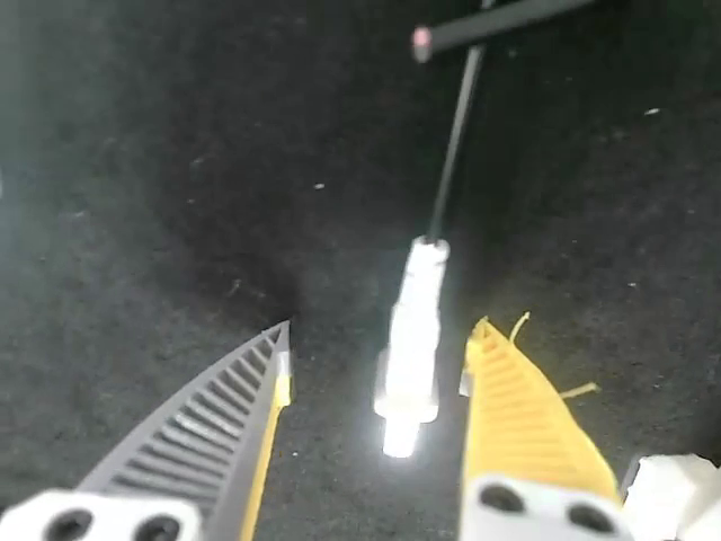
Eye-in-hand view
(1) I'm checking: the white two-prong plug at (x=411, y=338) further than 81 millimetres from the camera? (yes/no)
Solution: Yes
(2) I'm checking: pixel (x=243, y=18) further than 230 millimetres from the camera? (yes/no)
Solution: No
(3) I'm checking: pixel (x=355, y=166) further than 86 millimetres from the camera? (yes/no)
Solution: Yes
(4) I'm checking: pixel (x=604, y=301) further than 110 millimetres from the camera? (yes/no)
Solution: Yes
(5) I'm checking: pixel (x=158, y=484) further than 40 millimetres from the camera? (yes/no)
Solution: Yes
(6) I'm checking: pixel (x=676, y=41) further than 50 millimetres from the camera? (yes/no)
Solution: Yes
